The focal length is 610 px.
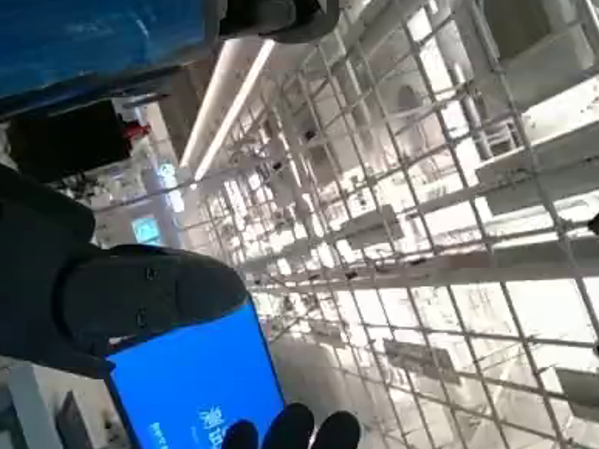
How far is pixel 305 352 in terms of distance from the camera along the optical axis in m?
5.749

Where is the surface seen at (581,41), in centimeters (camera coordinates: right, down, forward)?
(119.6, -78.7, 275.9)

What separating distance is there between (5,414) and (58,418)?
0.329ft

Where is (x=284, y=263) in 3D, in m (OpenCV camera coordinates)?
(-0.154, 0.363, 5.644)

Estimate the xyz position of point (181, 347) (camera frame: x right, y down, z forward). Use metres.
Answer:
(-0.258, 0.270, 1.311)

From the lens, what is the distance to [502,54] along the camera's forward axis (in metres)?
3.223

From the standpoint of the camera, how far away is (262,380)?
55.61 inches

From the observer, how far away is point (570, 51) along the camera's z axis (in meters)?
2.833

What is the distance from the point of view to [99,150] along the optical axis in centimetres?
187.4

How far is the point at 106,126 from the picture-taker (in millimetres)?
1881

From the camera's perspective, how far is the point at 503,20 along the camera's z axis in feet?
10.260

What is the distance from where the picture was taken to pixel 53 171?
1.800 meters

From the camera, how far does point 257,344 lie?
140.6cm
